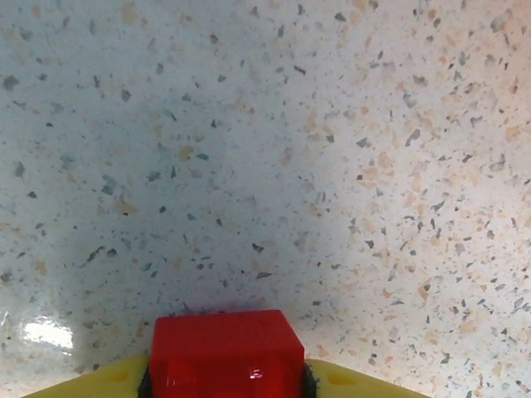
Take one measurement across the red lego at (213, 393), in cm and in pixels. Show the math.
Real size: about 3.0 cm
Opposite edges: (152, 395), (300, 391)
Apparent size = sqrt((300 - 152)^2 + (395 - 391)^2) = 148 px
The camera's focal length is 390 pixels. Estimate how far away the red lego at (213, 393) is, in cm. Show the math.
Distance from the camera = focal length * real size / apparent size = 390 * 3.0 / 148 = 7.9 cm
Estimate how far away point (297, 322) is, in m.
0.11
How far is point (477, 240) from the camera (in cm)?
10.8
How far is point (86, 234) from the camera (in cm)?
9.2
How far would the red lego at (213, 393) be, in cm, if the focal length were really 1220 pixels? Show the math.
Distance from the camera = focal length * real size / apparent size = 1220 * 3.0 / 148 = 24.7 cm
